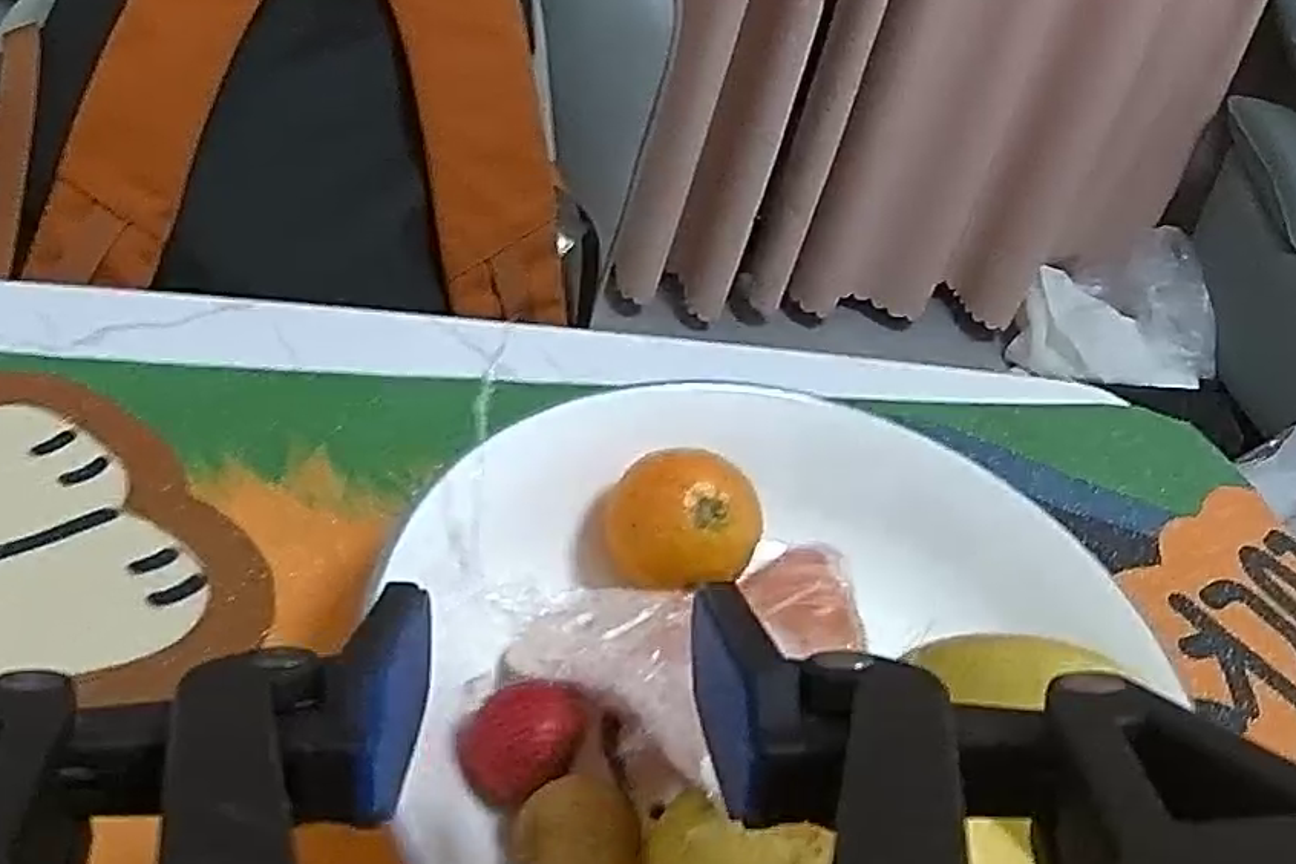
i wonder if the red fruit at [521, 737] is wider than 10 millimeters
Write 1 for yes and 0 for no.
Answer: 1
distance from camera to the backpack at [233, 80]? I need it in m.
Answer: 0.545 meters from the camera.
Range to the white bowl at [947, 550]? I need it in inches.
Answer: Estimated at 11.9 inches.
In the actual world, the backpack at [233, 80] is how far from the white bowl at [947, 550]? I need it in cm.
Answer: Just about 41.2 centimeters.
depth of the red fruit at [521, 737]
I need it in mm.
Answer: 222 millimeters from the camera.
